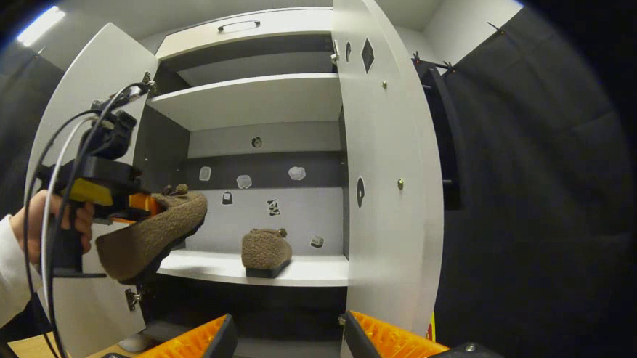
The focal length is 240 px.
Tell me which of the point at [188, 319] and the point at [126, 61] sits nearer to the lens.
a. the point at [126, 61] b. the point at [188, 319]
a
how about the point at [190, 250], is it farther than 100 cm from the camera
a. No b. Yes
a
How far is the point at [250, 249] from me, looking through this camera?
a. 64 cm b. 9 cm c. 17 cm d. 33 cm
d
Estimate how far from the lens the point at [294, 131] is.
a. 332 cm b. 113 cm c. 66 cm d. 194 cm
c
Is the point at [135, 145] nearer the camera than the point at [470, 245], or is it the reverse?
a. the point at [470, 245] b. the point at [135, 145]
b
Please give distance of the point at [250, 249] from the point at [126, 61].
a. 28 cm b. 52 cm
b
